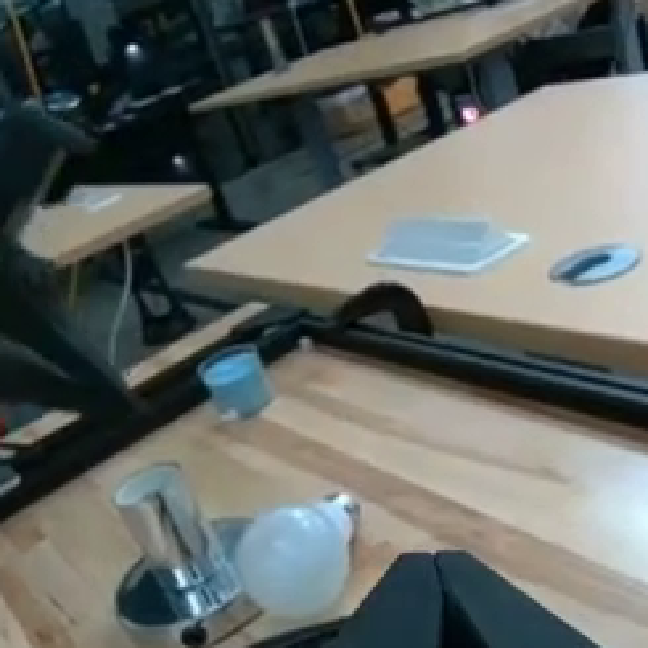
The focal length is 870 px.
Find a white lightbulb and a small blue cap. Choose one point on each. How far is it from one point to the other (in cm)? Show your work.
White lightbulb: pixel (292, 562), depth ≈ 42.9 cm
Small blue cap: pixel (234, 379), depth ≈ 68.2 cm
Difference in the image plane ≈ 13.0 cm
Depth difference = 68.2 - 42.9 = 25.3 cm
Total distance = √(difference in the image plane² + depth difference²) = √(13.0² + 25.3²) = 28.4 cm
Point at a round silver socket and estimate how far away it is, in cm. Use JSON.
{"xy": [170, 540], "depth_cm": 45.8}
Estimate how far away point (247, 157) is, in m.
4.086
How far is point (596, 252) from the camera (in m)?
0.738
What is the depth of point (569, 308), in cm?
65.7
